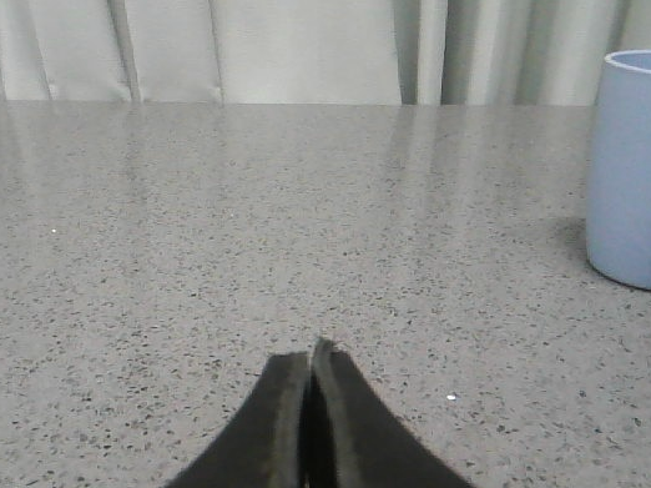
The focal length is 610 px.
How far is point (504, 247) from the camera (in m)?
0.347
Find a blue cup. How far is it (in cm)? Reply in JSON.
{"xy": [650, 167], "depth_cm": 27.3}
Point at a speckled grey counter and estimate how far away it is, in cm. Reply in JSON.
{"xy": [157, 253], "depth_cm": 33.5}
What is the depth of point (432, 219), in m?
0.384
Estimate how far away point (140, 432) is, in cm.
21.2
